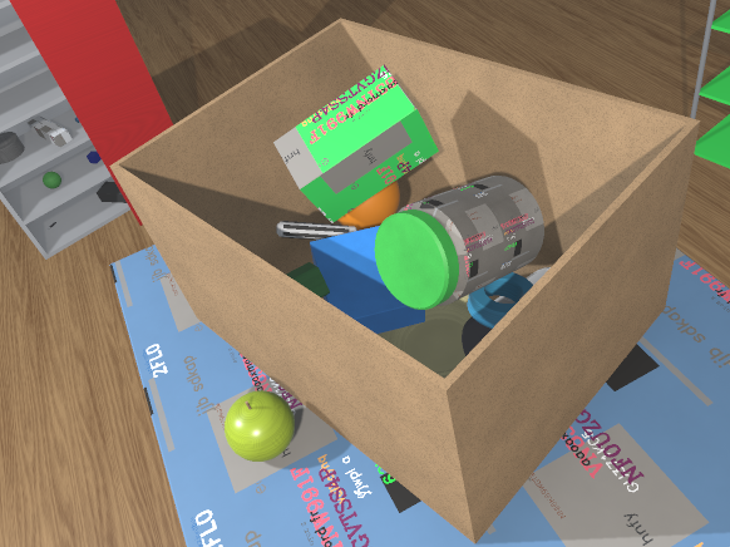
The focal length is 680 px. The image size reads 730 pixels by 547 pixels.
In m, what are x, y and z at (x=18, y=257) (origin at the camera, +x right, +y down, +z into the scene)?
(-1.180, -0.054, 2.316)

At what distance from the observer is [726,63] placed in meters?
2.305

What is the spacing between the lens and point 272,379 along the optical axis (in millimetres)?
694

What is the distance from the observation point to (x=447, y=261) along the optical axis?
46.0 centimetres

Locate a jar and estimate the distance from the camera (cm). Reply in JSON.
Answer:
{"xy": [458, 241], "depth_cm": 46.8}

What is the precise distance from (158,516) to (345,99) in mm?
1249

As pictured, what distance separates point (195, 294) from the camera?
70.3 centimetres

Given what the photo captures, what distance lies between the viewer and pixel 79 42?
186.9cm

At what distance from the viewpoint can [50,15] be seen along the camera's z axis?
5.905 ft

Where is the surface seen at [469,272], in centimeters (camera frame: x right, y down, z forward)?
(7.4, 0.0, 47.4)

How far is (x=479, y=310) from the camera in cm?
53.8

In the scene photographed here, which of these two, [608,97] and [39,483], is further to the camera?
[39,483]

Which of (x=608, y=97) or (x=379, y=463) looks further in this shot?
(x=379, y=463)

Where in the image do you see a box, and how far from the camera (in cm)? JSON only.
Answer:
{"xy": [356, 144], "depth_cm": 60.0}

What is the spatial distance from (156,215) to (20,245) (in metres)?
2.022

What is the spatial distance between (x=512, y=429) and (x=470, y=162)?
329mm

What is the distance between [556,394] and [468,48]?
2.406m

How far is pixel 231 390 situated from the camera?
0.695 meters

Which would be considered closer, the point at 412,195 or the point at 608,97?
the point at 608,97
